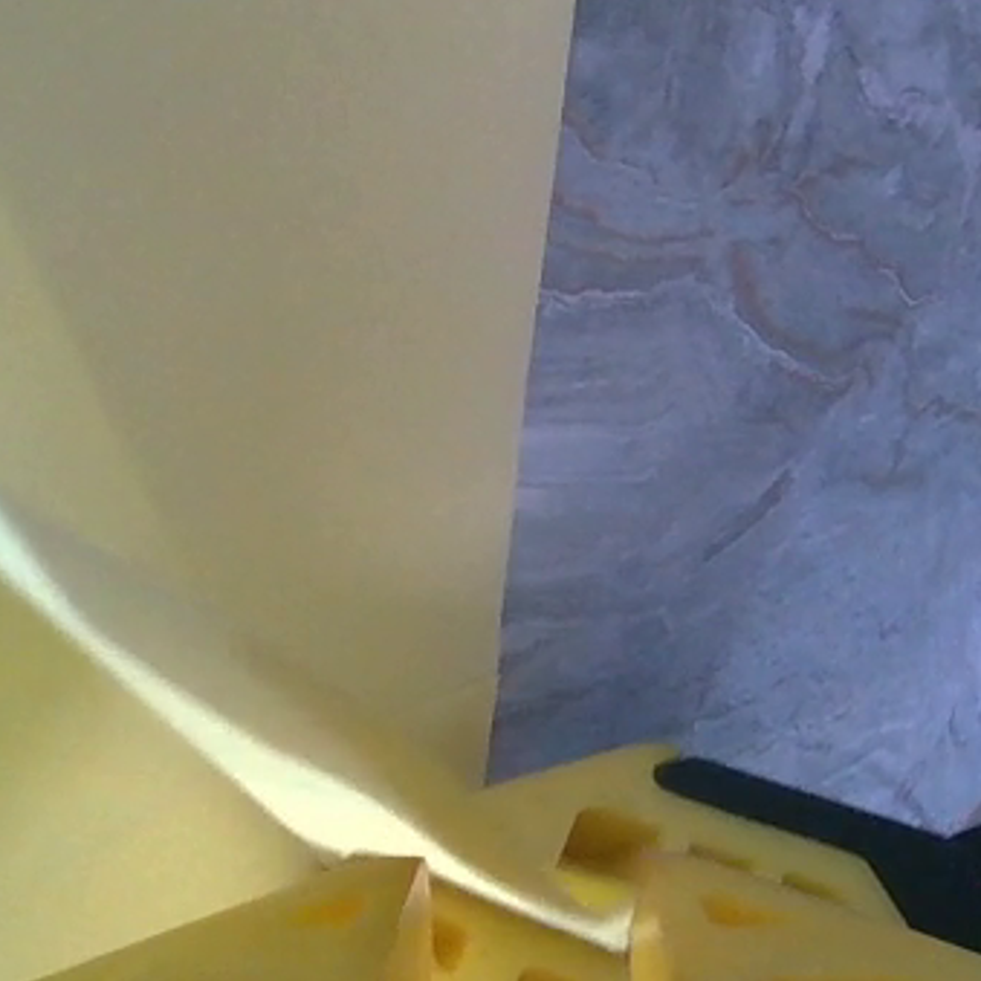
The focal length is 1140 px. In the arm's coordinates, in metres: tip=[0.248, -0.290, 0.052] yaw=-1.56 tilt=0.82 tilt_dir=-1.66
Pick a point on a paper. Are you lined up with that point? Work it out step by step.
Paper: pixel (151, 227)
Spot straight below the gripper: (257, 713)
Offset right in the picture ≈ -0.002 m
Offset up in the picture ≈ 0.051 m
Picture right, in the arm's axes = (cos(yaw), sin(yaw)) = (cos(-1.56), sin(-1.56)) = (0.011, -1.000)
Picture up, in the arm's axes = (-sin(yaw), cos(yaw)) = (1.000, 0.011)
Move = offset right * picture right + offset up * picture up = -0.002 * (0.011, -1.000) + 0.051 * (1.000, 0.011) = (0.051, 0.003) m
Target = tip + move = (0.248, -0.290) + (0.051, 0.003) = (0.299, -0.287) m
Length of the move = sqrt(0.051^2 + 0.003^2) = 0.051 m
Lined up (within 0.02 m)? 0.051 >= 0.02, so no
